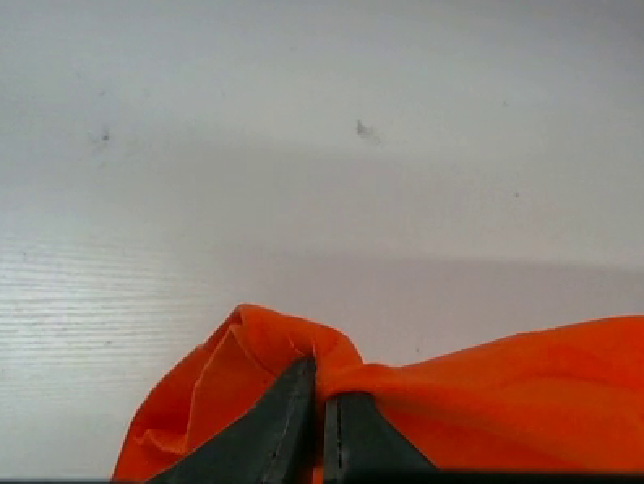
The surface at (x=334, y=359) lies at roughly 0.135 metres from the camera.
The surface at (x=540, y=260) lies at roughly 0.507 metres from the camera.
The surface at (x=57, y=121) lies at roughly 0.443 metres from the camera.
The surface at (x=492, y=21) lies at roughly 0.595 metres from the camera.
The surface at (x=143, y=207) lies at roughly 0.435 metres from the camera.
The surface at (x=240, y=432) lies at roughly 0.096 metres from the camera.
